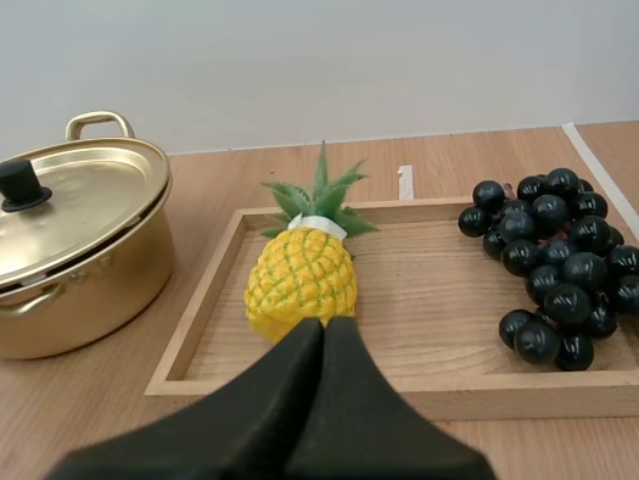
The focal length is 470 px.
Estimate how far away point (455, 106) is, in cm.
47.4
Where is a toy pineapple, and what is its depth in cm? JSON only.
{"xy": [302, 277], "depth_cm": 23.5}
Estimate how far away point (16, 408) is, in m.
0.261
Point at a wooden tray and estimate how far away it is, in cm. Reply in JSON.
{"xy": [435, 296], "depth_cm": 29.2}
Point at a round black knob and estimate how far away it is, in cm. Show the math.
Position in the image: (16, 180)
Edges: (9, 162), (30, 207)
Span in the image = √((30 − 9)² + (207 − 162)²) = 50 px
Actual span ≈ 2.9 cm
Distance from the camera = focal length × actual span ÷ span in the image = 470 × 2.9 ÷ 50 = 27.3 cm
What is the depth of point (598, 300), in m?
0.233
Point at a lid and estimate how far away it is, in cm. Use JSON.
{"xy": [59, 199], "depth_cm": 29.4}
